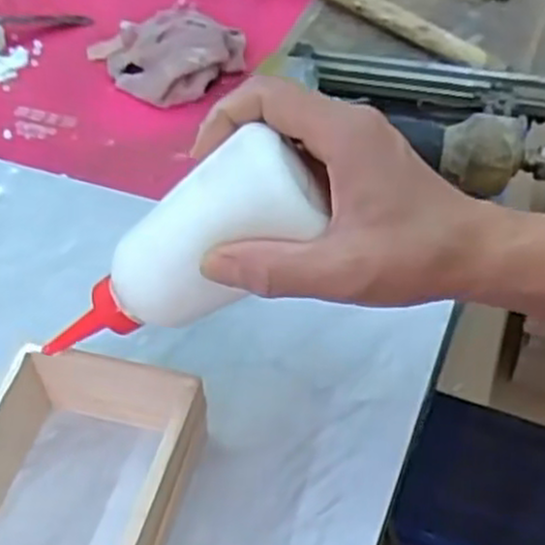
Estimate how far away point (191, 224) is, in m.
0.333
